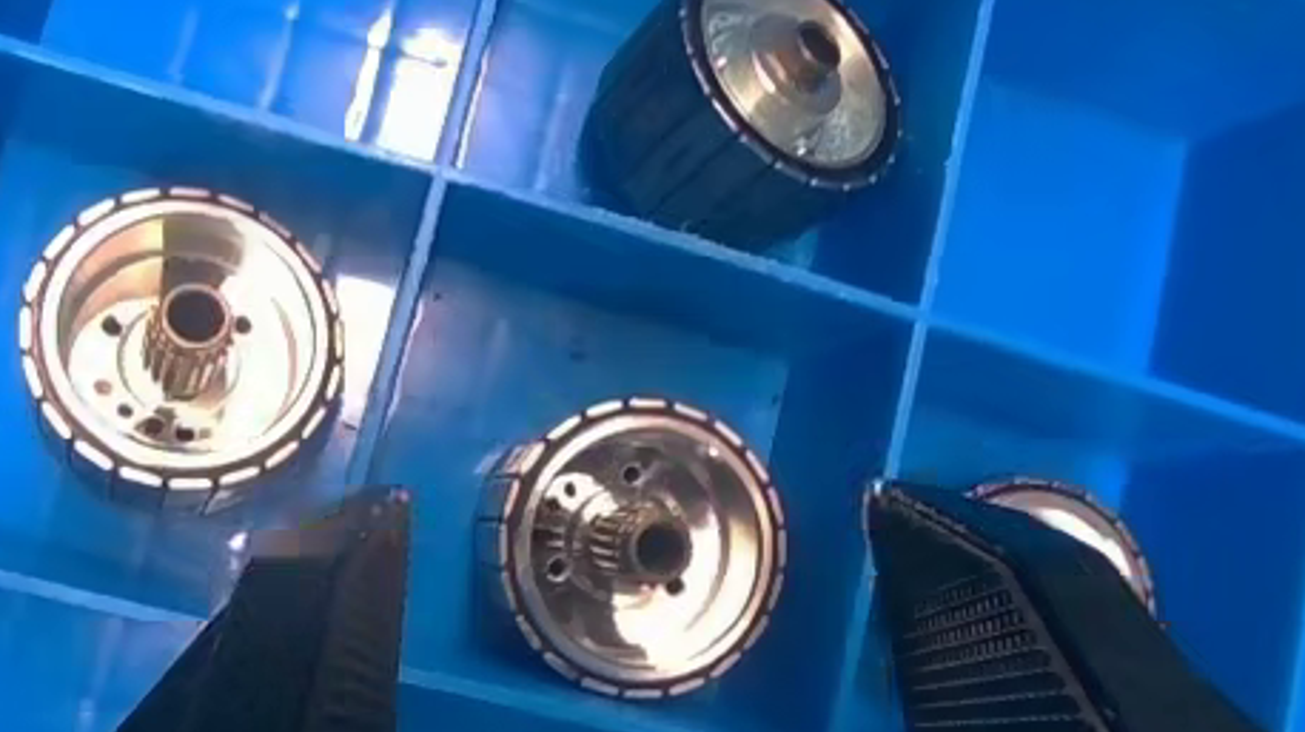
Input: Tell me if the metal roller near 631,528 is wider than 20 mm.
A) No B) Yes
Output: B)
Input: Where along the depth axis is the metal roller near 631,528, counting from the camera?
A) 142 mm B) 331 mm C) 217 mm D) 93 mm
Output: A)
